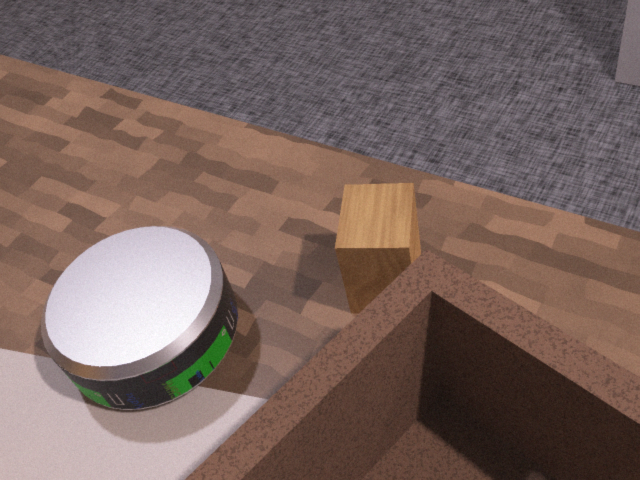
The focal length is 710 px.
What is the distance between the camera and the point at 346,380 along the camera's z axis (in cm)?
22.5

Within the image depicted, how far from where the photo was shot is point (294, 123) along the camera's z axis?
155.9cm

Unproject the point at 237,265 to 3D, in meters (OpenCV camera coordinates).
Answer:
(-0.042, 0.013, 0.362)

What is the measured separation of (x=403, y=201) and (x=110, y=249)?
0.14m

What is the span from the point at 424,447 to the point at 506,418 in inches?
1.44

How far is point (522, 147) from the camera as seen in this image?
1387 millimetres

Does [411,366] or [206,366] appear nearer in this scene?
[411,366]

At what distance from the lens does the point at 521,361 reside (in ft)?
0.74

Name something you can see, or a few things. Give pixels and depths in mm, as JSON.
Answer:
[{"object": "block", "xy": [375, 238], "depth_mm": 294}]

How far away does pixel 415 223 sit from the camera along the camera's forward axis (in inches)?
12.53

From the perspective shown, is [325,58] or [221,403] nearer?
[221,403]

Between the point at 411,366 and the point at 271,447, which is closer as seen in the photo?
the point at 271,447

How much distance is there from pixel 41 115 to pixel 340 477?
1.129ft

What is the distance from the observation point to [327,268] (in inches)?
13.80

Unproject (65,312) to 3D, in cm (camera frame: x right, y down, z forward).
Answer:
(-11.4, 3.2, 31.5)

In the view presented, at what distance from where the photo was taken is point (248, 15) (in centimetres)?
188.8

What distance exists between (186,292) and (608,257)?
0.19 m

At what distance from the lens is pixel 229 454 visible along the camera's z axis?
8.38 inches
